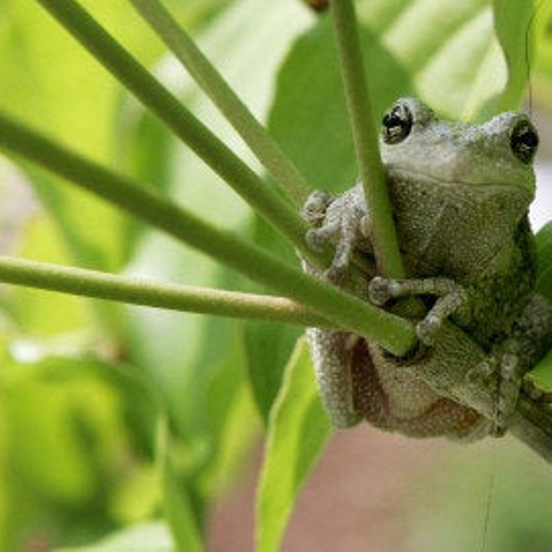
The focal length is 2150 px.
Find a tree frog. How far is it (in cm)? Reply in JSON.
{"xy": [443, 269], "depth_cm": 25.0}
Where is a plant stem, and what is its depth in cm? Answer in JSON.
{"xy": [178, 223], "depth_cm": 19.2}
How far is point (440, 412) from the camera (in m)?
0.263
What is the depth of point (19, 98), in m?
0.333
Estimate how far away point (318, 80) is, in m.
0.279
